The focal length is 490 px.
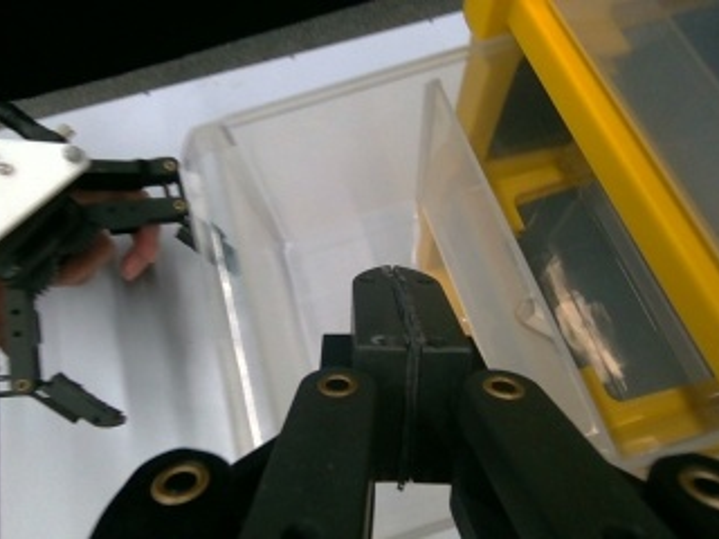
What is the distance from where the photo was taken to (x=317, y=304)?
325mm

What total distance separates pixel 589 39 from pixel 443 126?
0.150 feet

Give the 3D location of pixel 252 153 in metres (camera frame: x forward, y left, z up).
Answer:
(0.159, 0.035, 0.038)

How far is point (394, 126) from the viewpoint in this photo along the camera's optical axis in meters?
0.169

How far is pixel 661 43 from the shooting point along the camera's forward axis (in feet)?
0.359

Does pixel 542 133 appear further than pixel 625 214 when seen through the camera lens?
Yes

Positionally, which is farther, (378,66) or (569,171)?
(378,66)

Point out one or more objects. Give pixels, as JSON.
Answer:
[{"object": "drawer", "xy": [317, 225]}]

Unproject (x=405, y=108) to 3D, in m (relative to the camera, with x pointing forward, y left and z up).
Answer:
(0.162, -0.015, 0.053)

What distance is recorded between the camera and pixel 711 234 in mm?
101

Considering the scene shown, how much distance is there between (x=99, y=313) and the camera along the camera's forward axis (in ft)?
1.083

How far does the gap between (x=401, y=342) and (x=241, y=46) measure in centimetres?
131.6

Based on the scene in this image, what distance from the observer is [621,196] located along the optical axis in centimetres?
11.6

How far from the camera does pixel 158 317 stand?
328 millimetres

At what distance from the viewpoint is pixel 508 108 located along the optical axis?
17.8cm

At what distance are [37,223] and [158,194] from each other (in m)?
0.116

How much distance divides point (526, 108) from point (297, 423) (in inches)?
6.18

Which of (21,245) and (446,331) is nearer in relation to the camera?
(446,331)
